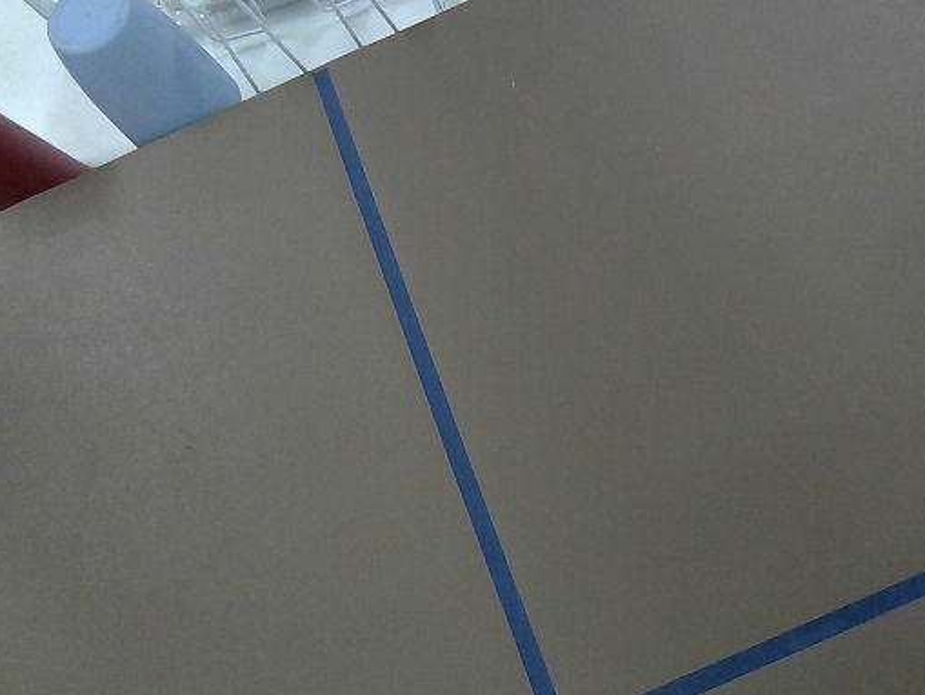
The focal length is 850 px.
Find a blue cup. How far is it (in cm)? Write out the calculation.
Position in the image: (140, 57)
Opposite edges: (97, 103), (176, 24)
Size in pixels = √((176 − 97)² + (103 − 24)²) = 112 px
Real size ≈ 6.7 cm
Depth = focal length × real size / size in pixels = 850 × 6.7 / 112 = 50.8 cm
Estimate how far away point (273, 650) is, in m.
0.432
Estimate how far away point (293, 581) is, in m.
0.441
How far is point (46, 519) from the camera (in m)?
0.468
